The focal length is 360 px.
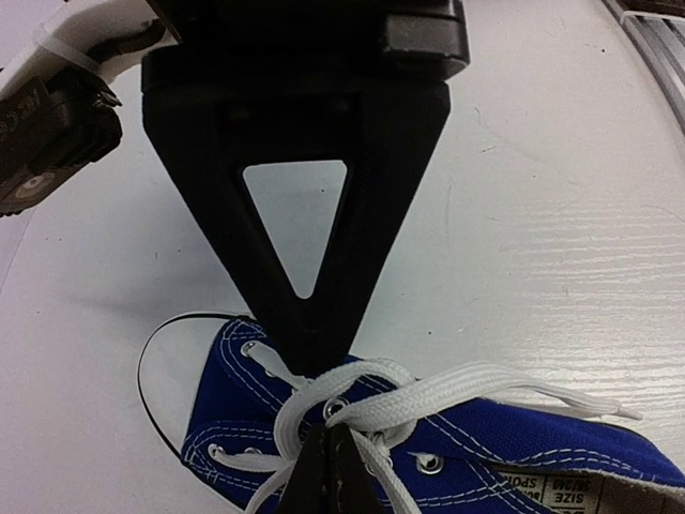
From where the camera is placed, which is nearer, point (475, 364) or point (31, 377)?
point (475, 364)

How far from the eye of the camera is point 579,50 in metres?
0.21

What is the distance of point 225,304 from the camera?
0.21 meters

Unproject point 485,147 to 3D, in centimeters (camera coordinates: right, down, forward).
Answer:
(9.1, -6.2, 20.0)

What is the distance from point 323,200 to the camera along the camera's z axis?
0.727 feet

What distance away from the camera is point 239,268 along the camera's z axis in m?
0.08

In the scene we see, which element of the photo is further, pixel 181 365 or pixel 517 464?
pixel 181 365

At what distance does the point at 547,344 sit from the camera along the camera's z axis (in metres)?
0.14

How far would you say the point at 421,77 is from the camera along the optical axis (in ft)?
0.22

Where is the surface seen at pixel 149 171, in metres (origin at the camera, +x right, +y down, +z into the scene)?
(-0.175, -0.074, 0.311)

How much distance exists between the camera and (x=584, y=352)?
0.438ft

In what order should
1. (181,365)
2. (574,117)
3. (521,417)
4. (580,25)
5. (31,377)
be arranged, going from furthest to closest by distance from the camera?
(31,377), (580,25), (574,117), (181,365), (521,417)

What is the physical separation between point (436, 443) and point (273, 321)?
62 mm

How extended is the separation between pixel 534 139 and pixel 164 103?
0.20 metres

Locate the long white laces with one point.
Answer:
(482, 383)

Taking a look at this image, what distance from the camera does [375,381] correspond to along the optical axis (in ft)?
0.35

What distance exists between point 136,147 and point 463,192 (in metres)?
0.33

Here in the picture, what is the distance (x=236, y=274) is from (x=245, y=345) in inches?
2.64
